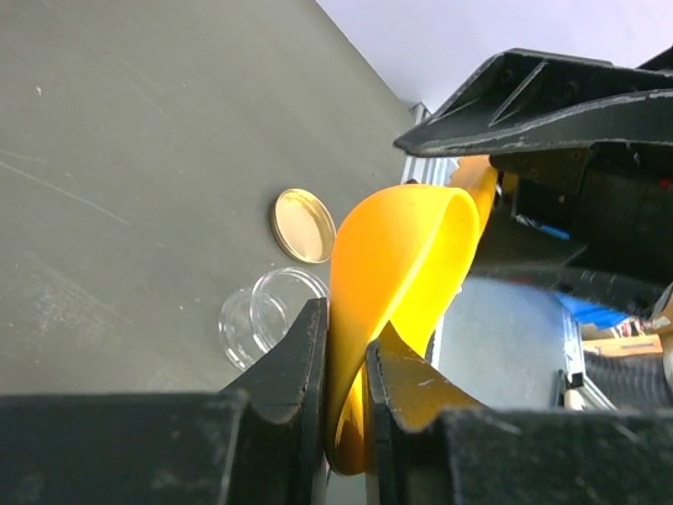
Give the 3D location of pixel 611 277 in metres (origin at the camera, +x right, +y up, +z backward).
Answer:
(0.121, -0.011, -0.210)

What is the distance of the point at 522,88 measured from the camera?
0.673 feet

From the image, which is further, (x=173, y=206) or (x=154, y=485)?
(x=173, y=206)

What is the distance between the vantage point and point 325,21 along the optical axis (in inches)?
28.95

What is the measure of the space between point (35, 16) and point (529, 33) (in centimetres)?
64.1

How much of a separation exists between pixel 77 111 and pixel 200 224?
132 millimetres

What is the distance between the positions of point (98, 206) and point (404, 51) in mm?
582

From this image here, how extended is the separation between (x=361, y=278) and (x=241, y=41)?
52.5cm

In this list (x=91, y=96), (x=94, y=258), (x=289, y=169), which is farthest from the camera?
(x=289, y=169)

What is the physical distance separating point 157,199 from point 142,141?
0.06 meters

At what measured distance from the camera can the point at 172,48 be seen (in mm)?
483

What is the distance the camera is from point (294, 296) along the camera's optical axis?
0.48 metres

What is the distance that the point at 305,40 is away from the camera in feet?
2.21

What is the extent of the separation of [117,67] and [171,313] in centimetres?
22.7

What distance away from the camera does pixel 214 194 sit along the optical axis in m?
0.46

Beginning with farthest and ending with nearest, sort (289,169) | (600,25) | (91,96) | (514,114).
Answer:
(600,25) > (289,169) > (91,96) > (514,114)

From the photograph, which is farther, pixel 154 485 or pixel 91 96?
pixel 91 96

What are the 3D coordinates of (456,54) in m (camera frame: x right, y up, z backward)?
(0.191, 0.316, -0.763)

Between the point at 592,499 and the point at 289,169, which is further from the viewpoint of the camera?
the point at 289,169

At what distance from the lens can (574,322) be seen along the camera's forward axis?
100.1 cm

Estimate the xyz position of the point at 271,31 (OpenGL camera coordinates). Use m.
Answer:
(-0.085, 0.286, -0.620)

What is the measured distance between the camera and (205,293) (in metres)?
0.41

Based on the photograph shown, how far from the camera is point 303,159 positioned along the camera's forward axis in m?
0.57
